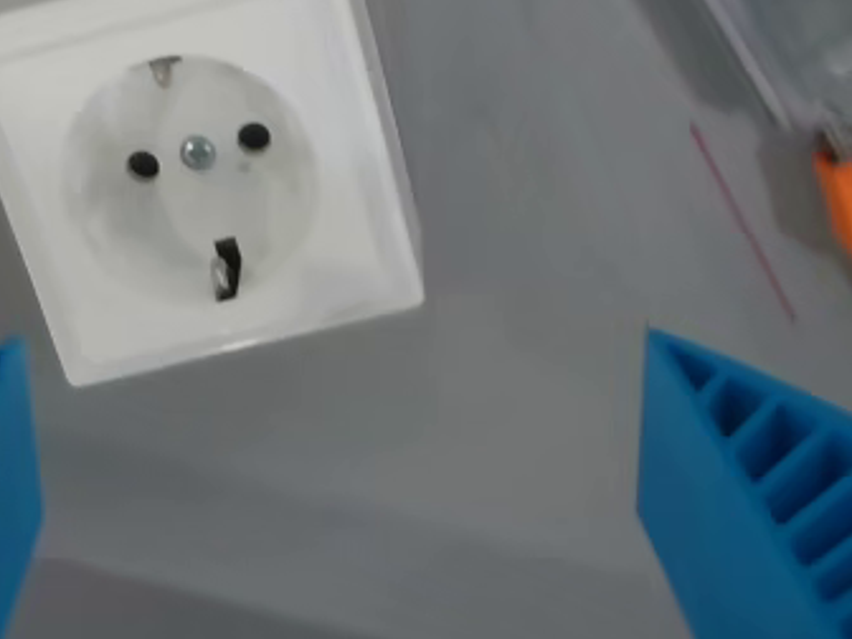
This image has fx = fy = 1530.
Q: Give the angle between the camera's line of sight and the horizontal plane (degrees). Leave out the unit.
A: 68
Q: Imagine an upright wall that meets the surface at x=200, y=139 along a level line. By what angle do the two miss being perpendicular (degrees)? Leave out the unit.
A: 4
